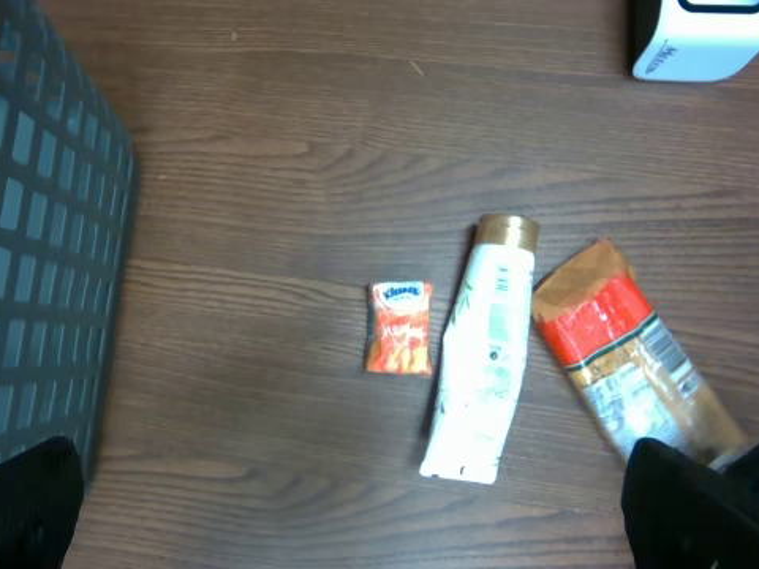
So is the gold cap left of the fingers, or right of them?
right
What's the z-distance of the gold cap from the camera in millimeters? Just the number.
408
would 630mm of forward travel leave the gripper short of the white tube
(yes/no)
no
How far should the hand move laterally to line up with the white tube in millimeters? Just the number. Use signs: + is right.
109
